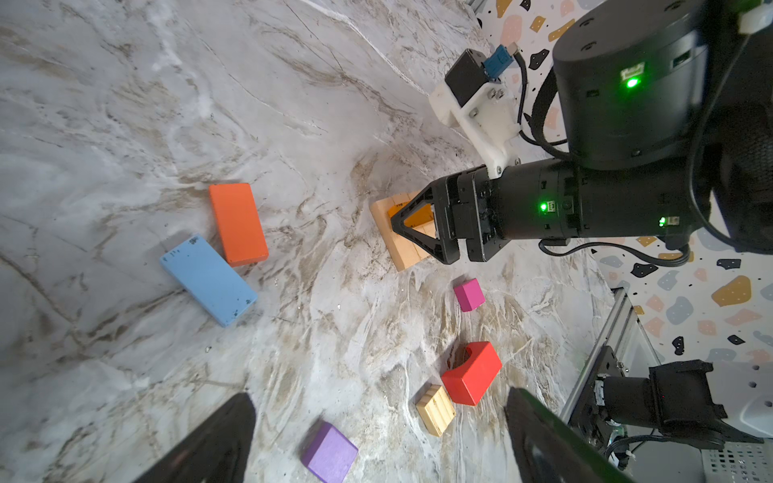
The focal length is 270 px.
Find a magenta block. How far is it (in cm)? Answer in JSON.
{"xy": [468, 292], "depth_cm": 32.8}
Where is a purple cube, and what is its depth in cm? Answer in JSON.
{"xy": [331, 453], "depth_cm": 20.1}
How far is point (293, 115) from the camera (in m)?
0.285
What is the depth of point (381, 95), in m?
0.370
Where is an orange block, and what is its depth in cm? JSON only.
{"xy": [245, 247], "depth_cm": 21.1}
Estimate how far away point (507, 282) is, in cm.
40.4
